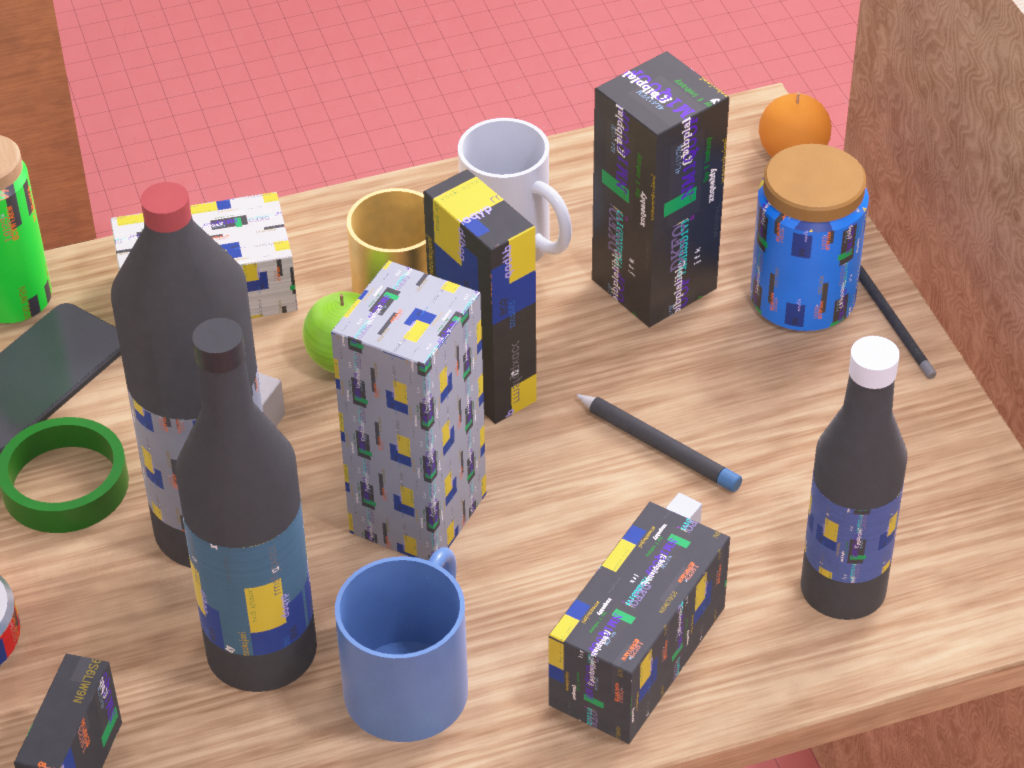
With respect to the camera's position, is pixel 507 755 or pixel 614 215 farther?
pixel 614 215

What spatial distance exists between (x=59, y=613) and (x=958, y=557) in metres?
0.631

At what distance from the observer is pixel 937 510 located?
173.1cm

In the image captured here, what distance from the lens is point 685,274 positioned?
72.92 inches

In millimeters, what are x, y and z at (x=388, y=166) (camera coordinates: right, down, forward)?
(-174, -307, 3398)

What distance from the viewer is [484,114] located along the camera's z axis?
11.400 feet

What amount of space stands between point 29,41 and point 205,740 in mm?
1637

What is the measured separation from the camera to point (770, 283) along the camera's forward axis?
1.833 metres

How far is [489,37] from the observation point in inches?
141.71

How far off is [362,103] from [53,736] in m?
2.075

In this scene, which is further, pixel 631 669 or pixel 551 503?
pixel 551 503

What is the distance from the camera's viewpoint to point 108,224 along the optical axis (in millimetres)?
3320

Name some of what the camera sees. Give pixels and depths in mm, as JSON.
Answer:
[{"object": "box", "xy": [658, 187], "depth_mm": 1763}]

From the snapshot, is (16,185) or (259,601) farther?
(16,185)

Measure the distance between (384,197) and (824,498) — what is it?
458 millimetres

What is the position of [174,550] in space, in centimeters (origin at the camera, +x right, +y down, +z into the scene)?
(-23.7, 11.7, 169.6)

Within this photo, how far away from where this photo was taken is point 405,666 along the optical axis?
1537mm

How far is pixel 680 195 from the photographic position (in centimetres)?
178.6
